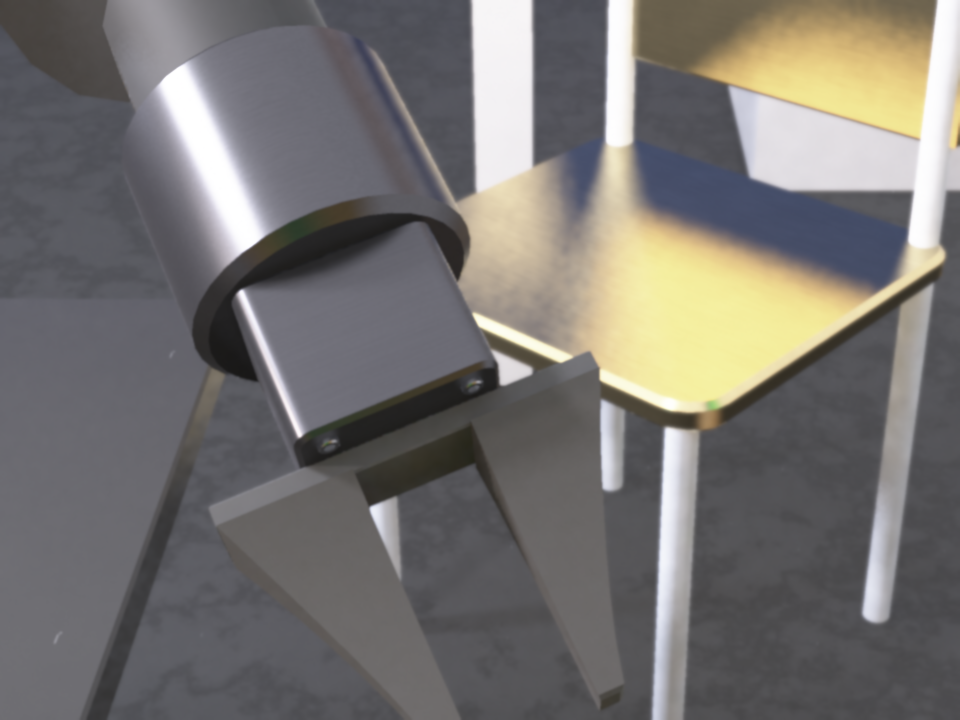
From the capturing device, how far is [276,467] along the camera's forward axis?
83.54 inches

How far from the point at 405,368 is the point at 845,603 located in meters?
1.58

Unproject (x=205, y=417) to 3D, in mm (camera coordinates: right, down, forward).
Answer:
(-158, 33, 957)

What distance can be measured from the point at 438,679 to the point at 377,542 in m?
0.03

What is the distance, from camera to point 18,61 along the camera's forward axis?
11.258 ft

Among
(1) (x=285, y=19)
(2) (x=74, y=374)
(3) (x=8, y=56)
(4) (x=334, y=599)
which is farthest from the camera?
(3) (x=8, y=56)

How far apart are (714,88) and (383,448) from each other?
2.95m

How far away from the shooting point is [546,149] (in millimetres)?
2986

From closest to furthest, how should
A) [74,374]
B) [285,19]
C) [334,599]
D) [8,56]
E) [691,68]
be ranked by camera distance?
[334,599]
[285,19]
[74,374]
[691,68]
[8,56]

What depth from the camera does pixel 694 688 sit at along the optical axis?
1.75 m

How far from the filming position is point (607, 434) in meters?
2.02

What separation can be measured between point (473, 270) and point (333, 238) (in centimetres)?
120.8

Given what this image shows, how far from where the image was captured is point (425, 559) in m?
1.95

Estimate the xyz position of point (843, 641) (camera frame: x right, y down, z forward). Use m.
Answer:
(0.395, 0.306, 1.809)

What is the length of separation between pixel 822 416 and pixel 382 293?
189.3cm

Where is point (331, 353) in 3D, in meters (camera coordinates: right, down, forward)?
(-0.032, -0.001, 0.364)

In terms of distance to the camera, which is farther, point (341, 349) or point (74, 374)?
point (74, 374)

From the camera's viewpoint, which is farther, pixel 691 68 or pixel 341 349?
pixel 691 68

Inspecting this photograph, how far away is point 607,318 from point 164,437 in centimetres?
65.9

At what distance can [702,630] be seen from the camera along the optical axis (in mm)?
1830

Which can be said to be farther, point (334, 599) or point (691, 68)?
point (691, 68)

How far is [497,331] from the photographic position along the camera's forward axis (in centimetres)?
148.7

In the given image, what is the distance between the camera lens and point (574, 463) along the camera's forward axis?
1.200 feet
